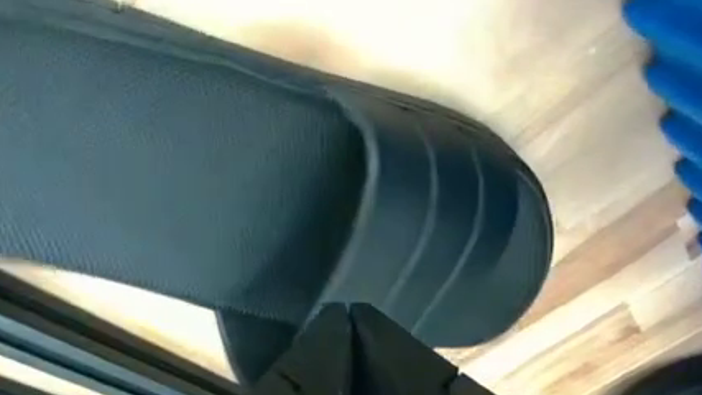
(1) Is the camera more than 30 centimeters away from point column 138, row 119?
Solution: no
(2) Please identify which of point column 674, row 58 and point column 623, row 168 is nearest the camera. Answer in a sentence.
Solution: Of point column 623, row 168 and point column 674, row 58, the one nearer the lens is point column 674, row 58.
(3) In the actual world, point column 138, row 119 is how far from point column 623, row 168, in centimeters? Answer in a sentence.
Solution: The straight-line distance between point column 138, row 119 and point column 623, row 168 is 20.0 centimeters.
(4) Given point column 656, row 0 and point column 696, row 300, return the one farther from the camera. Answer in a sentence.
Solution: Between point column 656, row 0 and point column 696, row 300, the greater distance from the camera belongs to point column 696, row 300.
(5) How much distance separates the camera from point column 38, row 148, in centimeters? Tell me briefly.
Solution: The depth of point column 38, row 148 is 14.5 centimeters.
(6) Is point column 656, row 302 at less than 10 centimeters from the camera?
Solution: no
